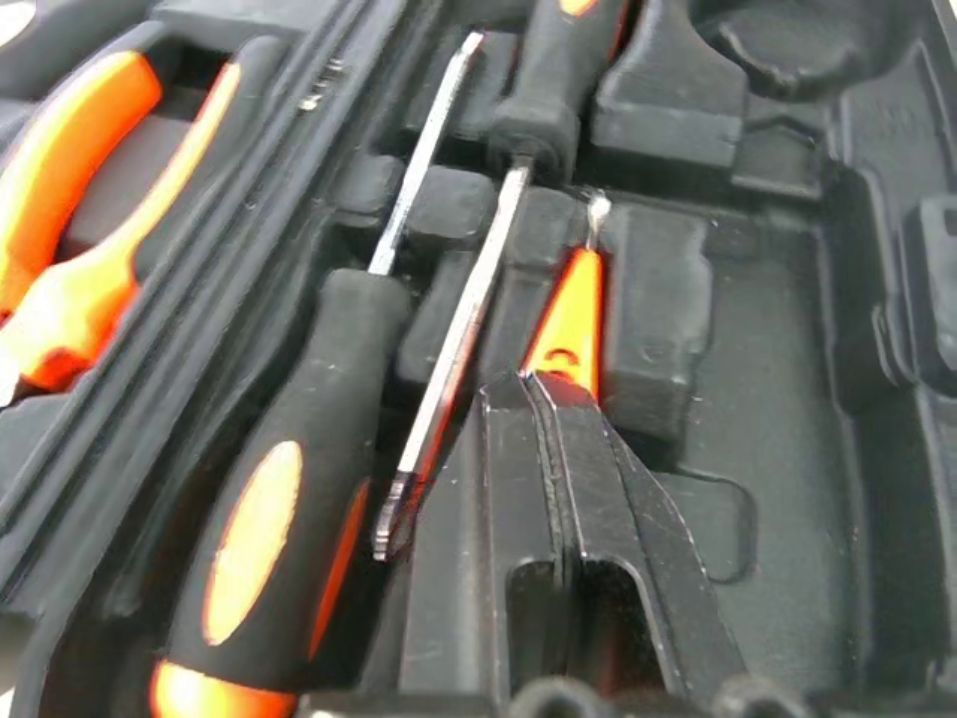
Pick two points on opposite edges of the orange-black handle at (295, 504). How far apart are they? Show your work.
Physical size: about 2.3 cm
Opposite edges: (226, 480), (360, 526)
Size in the image = sqrt((360 - 226)^2 + (526 - 480)^2) = 142 px
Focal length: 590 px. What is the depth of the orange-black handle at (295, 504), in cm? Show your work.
Depth = focal length * physical size / size in the image = 590 * 2.3 / 142 = 9.6 cm
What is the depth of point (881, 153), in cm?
12.5
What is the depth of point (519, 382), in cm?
11.9
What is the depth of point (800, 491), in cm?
11.2
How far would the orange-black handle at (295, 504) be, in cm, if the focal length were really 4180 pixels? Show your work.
Depth = focal length * physical size / size in the image = 4180 * 2.3 / 142 = 67.7 cm
